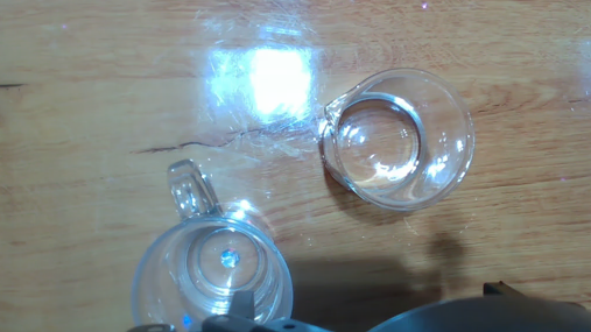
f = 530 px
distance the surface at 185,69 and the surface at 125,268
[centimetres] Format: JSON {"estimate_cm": 16.8}
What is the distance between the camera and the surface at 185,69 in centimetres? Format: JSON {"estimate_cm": 42.1}
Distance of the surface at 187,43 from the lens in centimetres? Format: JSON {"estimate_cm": 42.1}
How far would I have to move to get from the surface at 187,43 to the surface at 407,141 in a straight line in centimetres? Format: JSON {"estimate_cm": 19.4}
